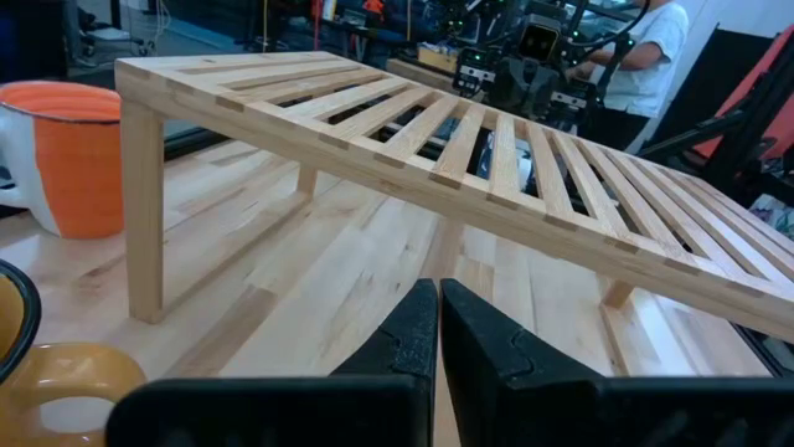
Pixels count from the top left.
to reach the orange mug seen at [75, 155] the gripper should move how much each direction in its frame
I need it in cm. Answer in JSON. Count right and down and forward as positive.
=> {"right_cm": -24.8, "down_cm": -0.5, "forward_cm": 19.1}
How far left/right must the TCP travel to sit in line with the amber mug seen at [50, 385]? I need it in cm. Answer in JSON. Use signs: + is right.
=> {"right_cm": -15.9}
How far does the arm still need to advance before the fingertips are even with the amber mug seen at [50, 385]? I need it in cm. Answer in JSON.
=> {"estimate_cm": 3.9}
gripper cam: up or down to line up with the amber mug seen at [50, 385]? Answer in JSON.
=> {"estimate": "down"}
